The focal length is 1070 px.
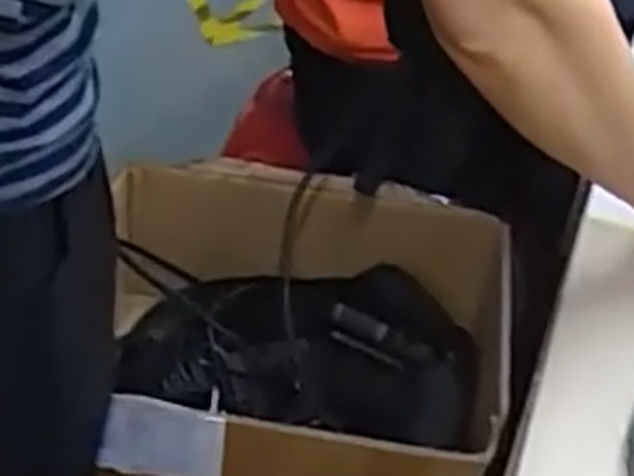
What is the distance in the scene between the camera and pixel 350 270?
948 millimetres

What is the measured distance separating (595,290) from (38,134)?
1.162ft

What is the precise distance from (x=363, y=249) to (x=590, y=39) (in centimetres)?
44.9

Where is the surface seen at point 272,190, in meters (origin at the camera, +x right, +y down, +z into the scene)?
(-0.036, -0.040, 0.916)

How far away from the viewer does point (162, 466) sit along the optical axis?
2.463 feet

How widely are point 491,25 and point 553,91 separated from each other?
0.053 meters

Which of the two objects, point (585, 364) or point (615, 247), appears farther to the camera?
point (615, 247)

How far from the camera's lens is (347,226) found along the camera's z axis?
0.922 m

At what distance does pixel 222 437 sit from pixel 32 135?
0.291 meters

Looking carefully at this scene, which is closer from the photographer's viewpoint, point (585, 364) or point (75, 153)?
point (75, 153)

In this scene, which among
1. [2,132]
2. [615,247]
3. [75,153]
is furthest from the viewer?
[615,247]

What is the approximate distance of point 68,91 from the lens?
1.697 feet

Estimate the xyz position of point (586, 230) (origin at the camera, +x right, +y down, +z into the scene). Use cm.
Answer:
(18.9, -0.5, 73.5)

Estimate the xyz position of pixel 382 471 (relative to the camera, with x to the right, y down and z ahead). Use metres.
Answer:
(0.045, 0.154, 0.725)

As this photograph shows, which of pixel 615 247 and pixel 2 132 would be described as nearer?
pixel 2 132

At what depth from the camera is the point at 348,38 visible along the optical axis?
106.6cm

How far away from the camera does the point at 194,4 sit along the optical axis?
270.6 centimetres

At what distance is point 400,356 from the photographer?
90.6 cm

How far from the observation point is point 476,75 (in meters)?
0.535

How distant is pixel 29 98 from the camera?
1.624 feet

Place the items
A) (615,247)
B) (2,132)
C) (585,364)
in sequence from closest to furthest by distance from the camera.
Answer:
(2,132), (585,364), (615,247)

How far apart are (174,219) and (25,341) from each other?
18.20 inches
